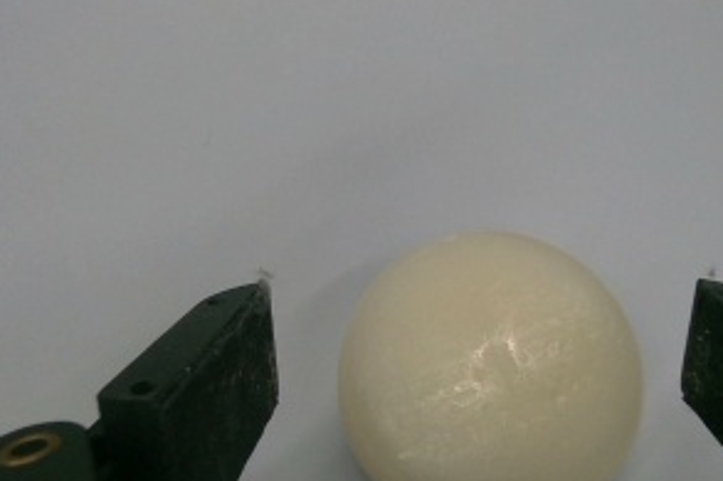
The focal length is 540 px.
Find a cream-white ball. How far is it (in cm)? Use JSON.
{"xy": [492, 390], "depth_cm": 10.8}
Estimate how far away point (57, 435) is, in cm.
6.5
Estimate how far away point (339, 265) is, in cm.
16.1
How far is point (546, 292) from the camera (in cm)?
11.7
